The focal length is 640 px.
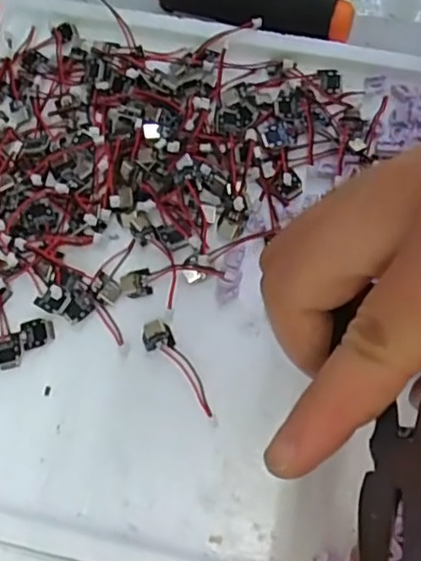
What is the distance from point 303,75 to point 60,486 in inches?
8.59

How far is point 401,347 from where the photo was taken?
0.15 metres

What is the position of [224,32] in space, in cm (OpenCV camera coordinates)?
(0.7, -12.7, 31.8)

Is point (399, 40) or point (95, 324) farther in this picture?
point (399, 40)

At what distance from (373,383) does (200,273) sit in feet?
0.45

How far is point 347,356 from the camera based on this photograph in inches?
6.36

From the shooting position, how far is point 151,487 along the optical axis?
0.27 m

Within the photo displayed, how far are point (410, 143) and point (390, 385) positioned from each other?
0.580 feet

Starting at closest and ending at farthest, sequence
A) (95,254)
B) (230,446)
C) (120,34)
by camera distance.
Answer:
(230,446), (95,254), (120,34)

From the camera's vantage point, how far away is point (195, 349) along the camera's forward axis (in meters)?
0.27

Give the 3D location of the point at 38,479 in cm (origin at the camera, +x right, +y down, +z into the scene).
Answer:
(-7.0, 8.1, 26.6)

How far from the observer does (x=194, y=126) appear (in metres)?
0.30

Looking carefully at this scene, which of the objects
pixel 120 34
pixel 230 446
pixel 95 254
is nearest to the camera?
pixel 230 446

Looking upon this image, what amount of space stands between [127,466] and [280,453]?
122mm

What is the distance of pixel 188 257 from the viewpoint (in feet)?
0.94

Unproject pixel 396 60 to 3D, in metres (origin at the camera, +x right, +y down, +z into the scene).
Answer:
(0.093, -0.110, 0.309)

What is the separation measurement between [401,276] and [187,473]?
147 mm

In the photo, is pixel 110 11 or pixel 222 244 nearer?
pixel 222 244

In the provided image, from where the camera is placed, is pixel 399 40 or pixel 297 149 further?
pixel 399 40

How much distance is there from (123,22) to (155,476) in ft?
0.73

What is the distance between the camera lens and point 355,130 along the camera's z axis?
301 millimetres

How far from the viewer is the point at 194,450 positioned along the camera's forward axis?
26.6 cm

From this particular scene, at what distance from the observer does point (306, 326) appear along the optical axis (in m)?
0.18
